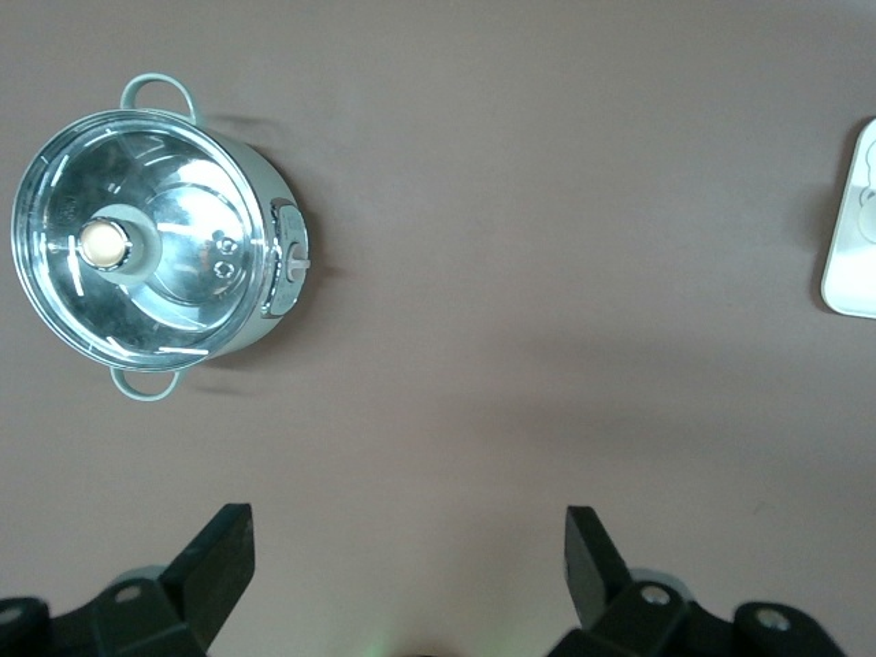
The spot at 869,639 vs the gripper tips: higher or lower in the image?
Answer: Lower
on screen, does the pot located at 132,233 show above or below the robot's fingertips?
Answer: Above
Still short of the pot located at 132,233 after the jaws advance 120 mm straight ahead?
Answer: Yes
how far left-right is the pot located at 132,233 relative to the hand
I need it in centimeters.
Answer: Left: 25.1 cm
